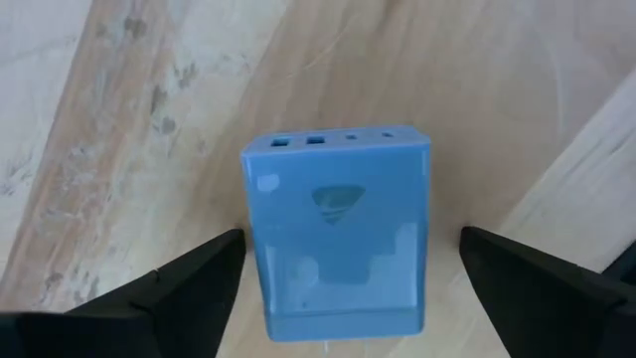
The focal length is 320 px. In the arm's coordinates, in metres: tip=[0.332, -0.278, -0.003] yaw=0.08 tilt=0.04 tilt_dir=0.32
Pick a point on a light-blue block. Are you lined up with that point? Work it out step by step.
Light-blue block: pixel (336, 180)
Where the gripper would land: (350, 238)
Offset right in the picture ≈ -0.008 m
Offset up in the picture ≈ 0.031 m
Picture right, in the arm's axes = (cos(yaw), sin(yaw)) = (cos(0.08), sin(0.08)) = (0.997, 0.080)
Picture up, in the arm's axes = (-sin(yaw), cos(yaw)) = (-0.080, 0.997)
Move = offset right · picture right + offset up · picture up = -0.008 · (0.997, 0.080) + 0.031 · (-0.080, 0.997) = (-0.010, 0.030) m
Target = tip + move = (0.332, -0.278) + (-0.010, 0.030) = (0.322, -0.248) m
Length of the move = √((-0.010)² + 0.030²) = 0.032 m
Lined up (within 0.02 m)? 0.032 ≥ 0.02, so no
